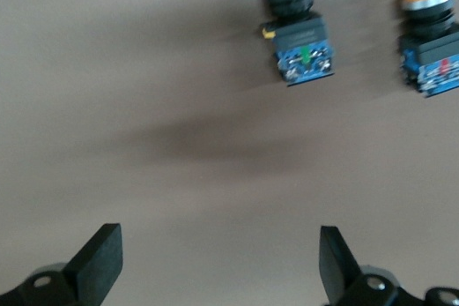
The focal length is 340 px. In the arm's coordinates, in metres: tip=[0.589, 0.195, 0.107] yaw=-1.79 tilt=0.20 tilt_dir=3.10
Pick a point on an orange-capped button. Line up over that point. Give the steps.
Orange-capped button: at (434, 21)
Going straight down, the gripper lands at: (225, 143)
Gap right in the picture ≈ 0.139 m
Gap up in the picture ≈ 0.092 m
Picture right, in the arm's axes = (cos(yaw), sin(yaw)) = (cos(-1.79), sin(-1.79)) = (-0.217, -0.976)
Picture up, in the arm's axes = (-sin(yaw), cos(yaw)) = (0.976, -0.217)
Move = gap right * picture right + gap up * picture up = 0.139 * (-0.217, -0.976) + 0.092 * (0.976, -0.217) = (0.060, -0.156) m
Target = tip + move = (0.589, 0.195) + (0.060, -0.156) = (0.649, 0.039) m
Length of the move = sqrt(0.060^2 + (-0.156)^2) = 0.167 m
Lined up already (within 0.02 m)? 0.167 >= 0.02, so no
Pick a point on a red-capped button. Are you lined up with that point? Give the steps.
Red-capped button: at (291, 12)
Going straight down, the gripper lands at: (225, 143)
Gap right in the picture ≈ 0.044 m
Gap up in the picture ≈ 0.099 m
Picture right, in the arm's axes = (cos(yaw), sin(yaw)) = (cos(-1.79), sin(-1.79)) = (-0.217, -0.976)
Picture up, in the arm's axes = (-sin(yaw), cos(yaw)) = (0.976, -0.217)
Move = gap right * picture right + gap up * picture up = 0.044 * (-0.217, -0.976) + 0.099 * (0.976, -0.217) = (0.087, -0.064) m
Target = tip + move = (0.589, 0.195) + (0.087, -0.064) = (0.676, 0.131) m
Length of the move = sqrt(0.087^2 + (-0.064)^2) = 0.108 m
Lined up (within 0.02 m)? 0.108 >= 0.02, so no
